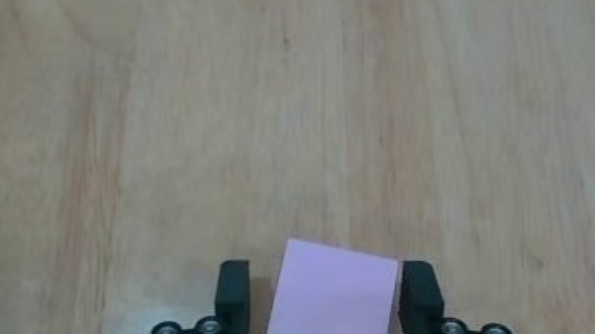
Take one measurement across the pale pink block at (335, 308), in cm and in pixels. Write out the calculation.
Real span ≈ 2.9 cm
Edge pixels: (276, 296), (388, 319)
Span in the image = √((388 - 276)² + (319 - 296)²) = 114 px
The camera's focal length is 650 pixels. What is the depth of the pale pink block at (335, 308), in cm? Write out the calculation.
Distance from the camera = focal length · real span / span in the image = 650 · 2.9 / 114 = 16.5 cm
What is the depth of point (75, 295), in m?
0.197
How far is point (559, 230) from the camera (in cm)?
20.1
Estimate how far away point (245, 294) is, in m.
0.161
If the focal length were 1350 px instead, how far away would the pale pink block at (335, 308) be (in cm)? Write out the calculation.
Distance from the camera = focal length · real span / span in the image = 1350 · 2.9 / 114 = 34.3 cm
